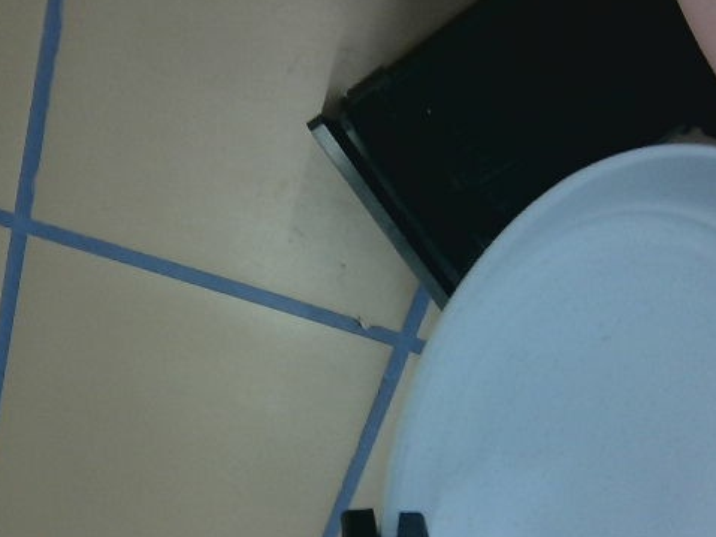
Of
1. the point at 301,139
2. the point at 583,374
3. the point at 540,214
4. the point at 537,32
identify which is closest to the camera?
the point at 540,214

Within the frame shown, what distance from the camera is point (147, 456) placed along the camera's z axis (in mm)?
435

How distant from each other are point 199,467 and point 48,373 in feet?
0.36

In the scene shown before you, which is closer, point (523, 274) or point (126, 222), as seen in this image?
point (523, 274)

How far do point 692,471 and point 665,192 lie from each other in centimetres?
9.0

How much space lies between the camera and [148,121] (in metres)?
0.38

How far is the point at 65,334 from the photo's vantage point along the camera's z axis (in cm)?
41.2

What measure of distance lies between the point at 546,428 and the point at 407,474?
5.0 cm

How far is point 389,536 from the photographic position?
14.5 centimetres

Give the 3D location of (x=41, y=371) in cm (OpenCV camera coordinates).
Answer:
(-19.6, 6.4, 41.9)

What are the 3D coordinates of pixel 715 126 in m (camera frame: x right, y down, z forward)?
(0.176, -0.070, 0.354)

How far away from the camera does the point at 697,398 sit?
0.22m

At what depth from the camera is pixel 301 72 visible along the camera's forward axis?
1.202ft

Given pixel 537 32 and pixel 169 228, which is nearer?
pixel 537 32

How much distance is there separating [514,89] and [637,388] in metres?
0.18

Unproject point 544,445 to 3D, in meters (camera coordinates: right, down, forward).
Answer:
(0.055, 0.052, 0.206)

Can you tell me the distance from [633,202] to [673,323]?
4.4cm

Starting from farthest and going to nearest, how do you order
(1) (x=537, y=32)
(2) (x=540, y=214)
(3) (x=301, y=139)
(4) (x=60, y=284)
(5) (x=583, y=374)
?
(4) (x=60, y=284) → (3) (x=301, y=139) → (1) (x=537, y=32) → (5) (x=583, y=374) → (2) (x=540, y=214)

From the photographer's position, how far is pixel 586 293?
0.21 meters

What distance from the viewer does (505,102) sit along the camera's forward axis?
1.145 ft

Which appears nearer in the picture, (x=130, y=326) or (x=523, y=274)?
(x=523, y=274)

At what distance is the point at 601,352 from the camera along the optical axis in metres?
0.21

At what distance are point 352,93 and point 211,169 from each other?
8.7 centimetres
